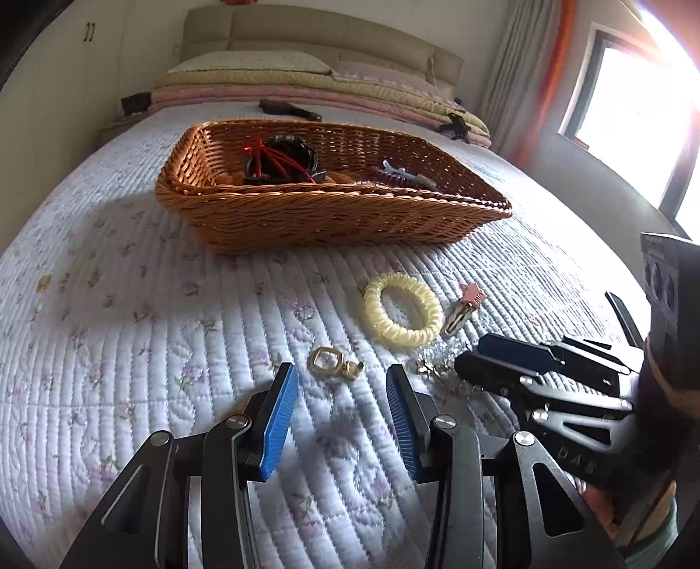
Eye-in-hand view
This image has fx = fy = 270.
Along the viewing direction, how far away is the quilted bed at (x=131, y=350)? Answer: ~11.1 centimetres.
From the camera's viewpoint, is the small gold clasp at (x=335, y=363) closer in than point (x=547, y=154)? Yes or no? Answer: Yes.
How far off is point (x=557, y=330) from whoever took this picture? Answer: ~20.0 centimetres.
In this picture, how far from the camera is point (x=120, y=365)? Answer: ~10.3 centimetres.
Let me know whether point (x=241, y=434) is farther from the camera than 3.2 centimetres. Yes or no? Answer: Yes.
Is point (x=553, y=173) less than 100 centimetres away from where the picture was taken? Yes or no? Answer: No.
